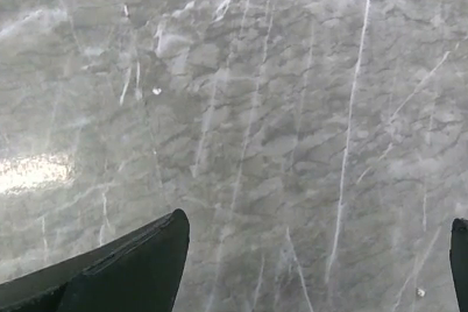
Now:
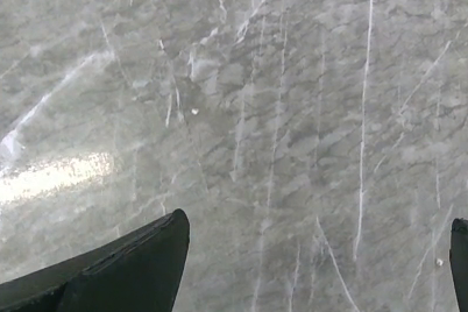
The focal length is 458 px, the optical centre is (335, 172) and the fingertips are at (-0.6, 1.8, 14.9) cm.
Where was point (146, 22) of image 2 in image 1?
out of view
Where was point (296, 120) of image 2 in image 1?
[273, 116]
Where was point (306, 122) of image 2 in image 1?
[285, 120]
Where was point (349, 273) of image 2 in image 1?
[319, 296]
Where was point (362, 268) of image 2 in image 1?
[334, 292]
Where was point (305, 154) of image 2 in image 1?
[280, 155]
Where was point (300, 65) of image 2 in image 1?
[284, 56]
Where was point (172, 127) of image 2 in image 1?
[127, 106]
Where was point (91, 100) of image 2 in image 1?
[30, 63]
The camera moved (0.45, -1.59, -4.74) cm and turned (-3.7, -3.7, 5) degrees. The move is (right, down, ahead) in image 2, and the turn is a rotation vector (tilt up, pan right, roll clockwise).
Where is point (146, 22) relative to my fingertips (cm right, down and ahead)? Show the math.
Match in image 1: out of view, so can't triangulate
Estimated depth: about 33.8 cm
Right of the camera: about -14.2 cm
Down from the camera: about -11.2 cm
Offset = (right, down, depth) - fingertips = (-14.2, -11.2, 33.8) - (-0.6, 1.8, 14.9) = (-13.6, -13.0, 18.9) cm
Between the fingers? no
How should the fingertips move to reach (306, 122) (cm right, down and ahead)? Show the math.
Match in image 1: (285, 120)
Lens distortion: small
Corrected for the turn = (285, 120) rotated by (3.7, 3.7, -5) degrees = (309, 93)
Parallax in y = 93 - 122 = -29 px
Pixels from centre = 93 - 172 = -79 px
Depth = (focal length * move down - pixels from centre * move ahead) / parallax = (458 * (-1.59) - (-79) * (-4.74)) / (-29) = (-728.22 - 374.46) / (-29) = -1102.68 / (-29) = 38.0 cm
Right of the camera = (x - centre x) * depth / focal length = (306 - 335) * 38.0 / 458 = -2.4 cm
Down from the camera = (y - centre y) * depth / focal length = (122 - 172) * 38.0 / 458 = -4.1 cm
Offset = (right, down, depth) - fingertips = (-2.4, -4.1, 38.0) - (-0.6, 1.8, 14.9) = (-1.8, -5.9, 23.1) cm
Between the fingers? no
